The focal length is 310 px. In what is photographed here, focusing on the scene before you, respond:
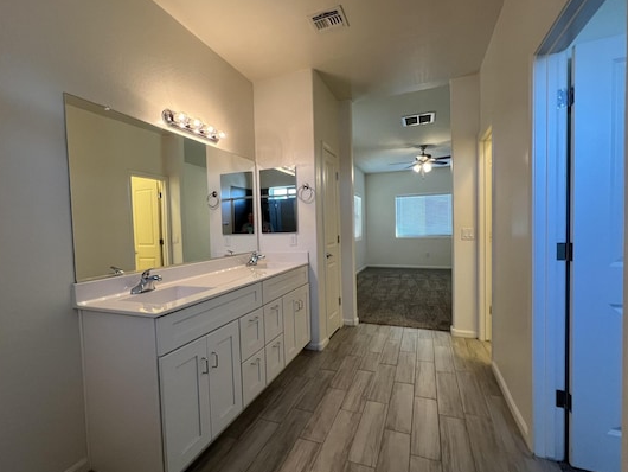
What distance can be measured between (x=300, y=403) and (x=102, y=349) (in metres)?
1.31

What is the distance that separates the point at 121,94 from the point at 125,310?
48.5 inches

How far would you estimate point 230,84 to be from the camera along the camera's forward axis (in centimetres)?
276

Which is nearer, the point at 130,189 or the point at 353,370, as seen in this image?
the point at 130,189

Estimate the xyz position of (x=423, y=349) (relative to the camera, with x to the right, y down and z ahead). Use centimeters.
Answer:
(104, 109, 303)

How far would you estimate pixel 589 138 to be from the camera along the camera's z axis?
1.49 meters

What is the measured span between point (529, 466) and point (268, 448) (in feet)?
4.29

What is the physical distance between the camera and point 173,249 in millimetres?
2119

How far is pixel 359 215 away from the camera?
8.37 m

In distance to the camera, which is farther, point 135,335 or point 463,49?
point 463,49

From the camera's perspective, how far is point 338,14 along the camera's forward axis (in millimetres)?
2188

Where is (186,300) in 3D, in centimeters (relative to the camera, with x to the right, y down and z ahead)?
(-63, 32, 148)

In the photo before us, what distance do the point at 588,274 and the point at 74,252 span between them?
244 centimetres

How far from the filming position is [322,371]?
2.58 m

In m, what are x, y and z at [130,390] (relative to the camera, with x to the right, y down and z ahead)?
(-0.84, 0.71, 1.34)

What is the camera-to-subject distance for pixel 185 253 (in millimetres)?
2226

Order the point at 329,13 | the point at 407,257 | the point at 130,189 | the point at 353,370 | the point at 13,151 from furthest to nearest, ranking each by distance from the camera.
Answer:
the point at 407,257
the point at 353,370
the point at 329,13
the point at 130,189
the point at 13,151

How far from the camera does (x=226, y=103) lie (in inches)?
106

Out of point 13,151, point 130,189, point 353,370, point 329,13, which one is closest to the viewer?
point 13,151

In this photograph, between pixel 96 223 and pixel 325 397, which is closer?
pixel 96 223

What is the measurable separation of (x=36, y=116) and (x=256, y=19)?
1556 mm

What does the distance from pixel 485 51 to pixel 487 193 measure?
124cm

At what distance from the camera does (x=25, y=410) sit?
1244mm
